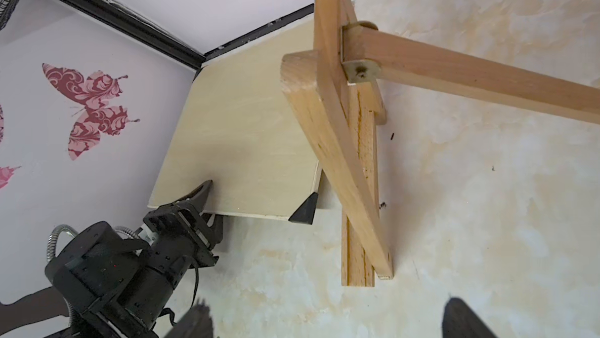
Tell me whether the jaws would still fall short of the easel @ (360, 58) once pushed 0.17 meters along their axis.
nope
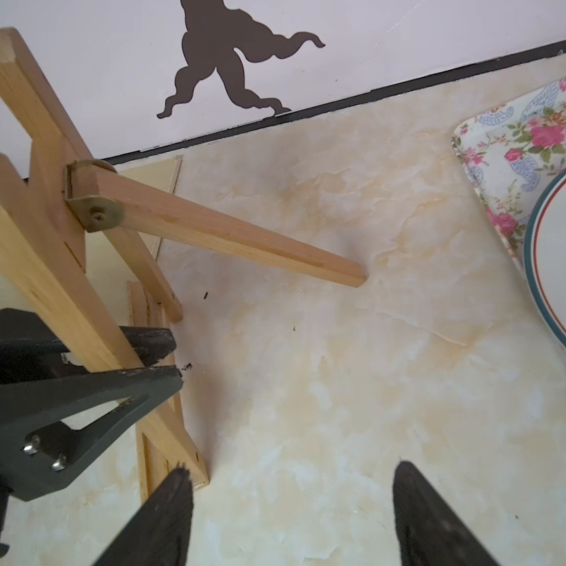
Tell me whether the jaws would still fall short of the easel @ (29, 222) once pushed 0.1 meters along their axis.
nope
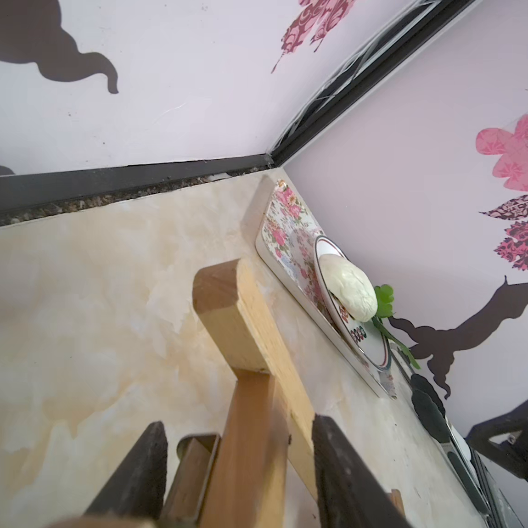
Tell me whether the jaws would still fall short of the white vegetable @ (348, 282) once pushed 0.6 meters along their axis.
nope
